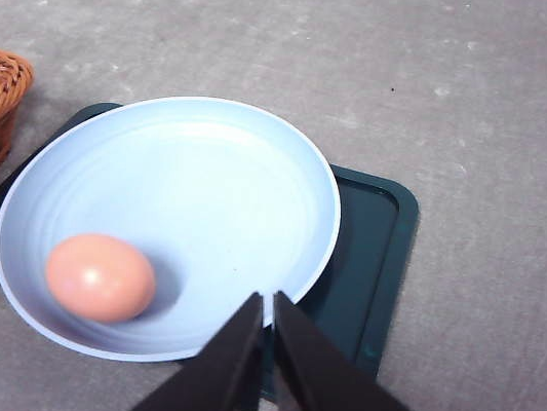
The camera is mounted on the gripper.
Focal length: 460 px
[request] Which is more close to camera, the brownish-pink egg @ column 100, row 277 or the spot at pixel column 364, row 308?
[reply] brownish-pink egg @ column 100, row 277
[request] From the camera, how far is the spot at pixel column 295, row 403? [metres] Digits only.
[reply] 0.083
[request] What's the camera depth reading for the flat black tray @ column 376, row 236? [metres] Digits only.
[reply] 0.294
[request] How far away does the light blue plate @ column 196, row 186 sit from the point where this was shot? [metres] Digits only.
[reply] 0.314
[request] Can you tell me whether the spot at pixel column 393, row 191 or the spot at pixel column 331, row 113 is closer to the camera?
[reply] spot at pixel column 393, row 191
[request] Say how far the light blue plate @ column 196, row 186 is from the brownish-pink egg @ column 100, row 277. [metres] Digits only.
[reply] 0.106
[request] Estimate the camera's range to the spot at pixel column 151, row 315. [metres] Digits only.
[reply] 0.253
